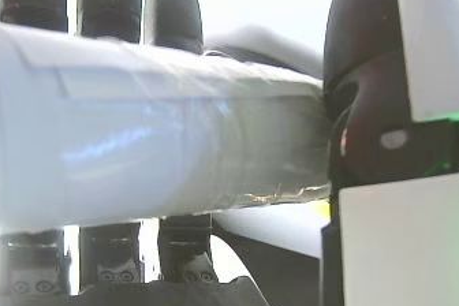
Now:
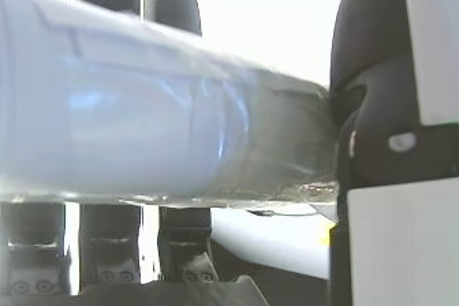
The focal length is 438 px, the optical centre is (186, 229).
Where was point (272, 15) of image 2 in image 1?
out of view
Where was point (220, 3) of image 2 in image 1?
out of view
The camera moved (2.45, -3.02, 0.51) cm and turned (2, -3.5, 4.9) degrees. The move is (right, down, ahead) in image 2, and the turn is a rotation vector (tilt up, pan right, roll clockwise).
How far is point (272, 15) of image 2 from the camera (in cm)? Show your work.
Match in image 1: out of view, so can't triangulate
Depth by eye: about 18.7 cm
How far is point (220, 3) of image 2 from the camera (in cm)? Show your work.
Match in image 1: out of view, so can't triangulate
Depth by eye: about 19.2 cm
